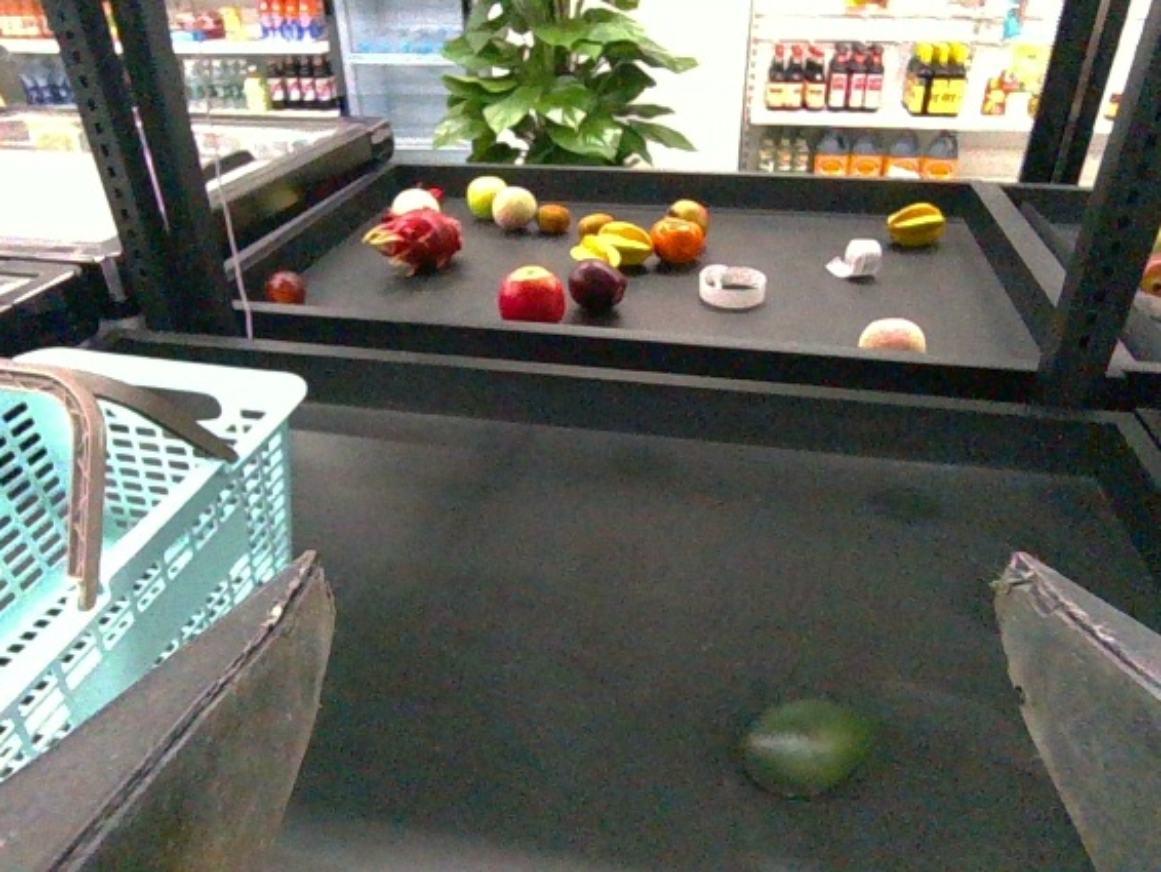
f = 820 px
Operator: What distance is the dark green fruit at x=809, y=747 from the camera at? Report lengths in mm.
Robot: About 518 millimetres.
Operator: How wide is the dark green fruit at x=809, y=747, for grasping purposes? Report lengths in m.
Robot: About 0.069 metres across.
